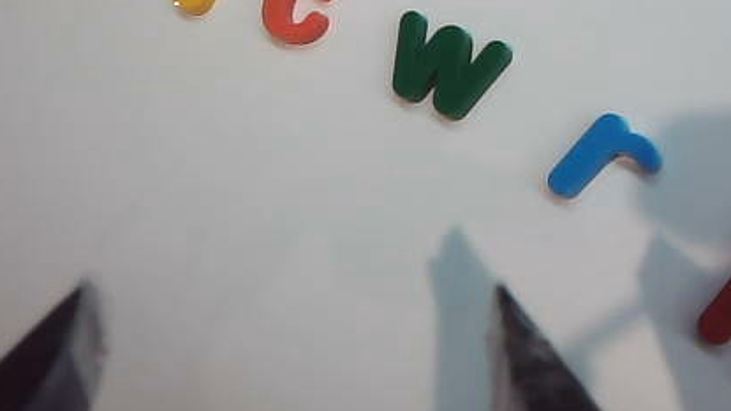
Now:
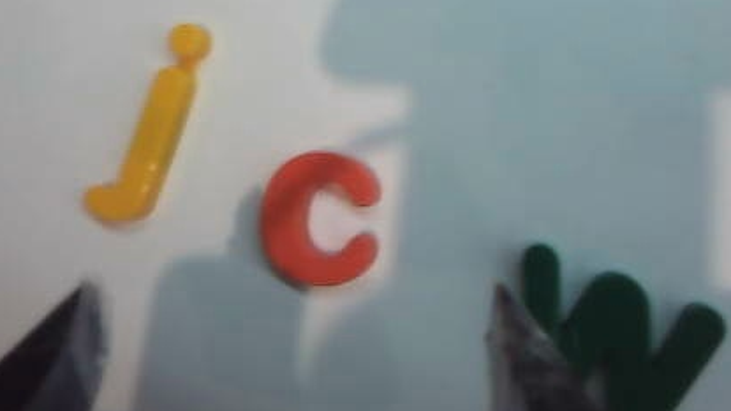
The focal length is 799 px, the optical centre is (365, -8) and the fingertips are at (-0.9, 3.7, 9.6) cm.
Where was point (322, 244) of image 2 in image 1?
[294, 19]
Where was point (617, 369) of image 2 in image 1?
[441, 79]
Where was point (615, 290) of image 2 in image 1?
[449, 34]
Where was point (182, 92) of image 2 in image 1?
out of view
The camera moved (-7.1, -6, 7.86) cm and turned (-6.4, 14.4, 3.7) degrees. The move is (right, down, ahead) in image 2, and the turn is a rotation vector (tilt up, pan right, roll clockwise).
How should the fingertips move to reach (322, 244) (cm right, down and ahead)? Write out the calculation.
Same point in image 1: (294, 19)
Lens distortion: small
Corrected for the turn = (294, 19) rotated by (6.4, -14.4, -3.7) degrees = (81, -60)
Parallax in y = -60 - 244 = -304 px
Pixels from centre = -60 - (-8) = -52 px
Depth = (focal length * move down - pixels from centre * move ahead) / parallax = (799 * (-6) - (-52) * 7.86) / (-304) = (-4794 - (-408.72)) / (-304) = -4385.28 / (-304) = 14.4 cm
Right of the camera = (x - centre x) * depth / focal length = (322 - 365) * 14.4 / 799 = -0.8 cm
Down from the camera = (y - centre y) * depth / focal length = (244 - (-8)) * 14.4 / 799 = 4.5 cm
From the fingertips = (right, down, depth) - fingertips = (-0.8, 4.5, 14.4) - (-0.9, 3.7, 9.6) = (0.1, 0.8, 4.8) cm
Between the fingers? no
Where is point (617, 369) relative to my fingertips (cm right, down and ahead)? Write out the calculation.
Same point in image 1: (441, 79)
Lens distortion: small
Corrected for the turn = (441, 79) rotated by (6.4, -14.4, -3.7) degrees = (242, -9)
Parallax in y = -9 - 369 = -378 px
Pixels from centre = -9 - (-8) = -1 px
Depth = (focal length * move down - pixels from centre * move ahead) / parallax = (799 * (-6) - (-1) * 7.86) / (-378) = (-4794 - (-7.86)) / (-378) = -4786.14 / (-378) = 12.7 cm
Right of the camera = (x - centre x) * depth / focal length = (617 - 365) * 12.7 / 799 = 4.0 cm
Down from the camera = (y - centre y) * depth / focal length = (369 - (-8)) * 12.7 / 799 = 6.0 cm
From the fingertips = (right, down, depth) - fingertips = (4.0, 6.0, 12.7) - (-0.9, 3.7, 9.6) = (4.9, 2.3, 3.1) cm
Between the fingers? no
